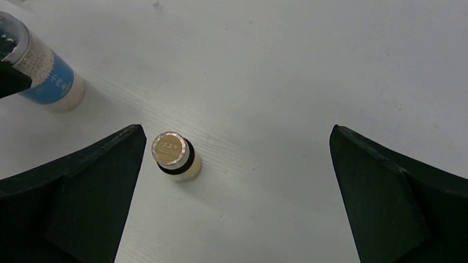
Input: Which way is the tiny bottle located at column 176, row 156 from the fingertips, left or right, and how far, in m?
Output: 0.047 left
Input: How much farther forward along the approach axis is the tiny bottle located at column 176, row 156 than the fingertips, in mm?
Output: 38
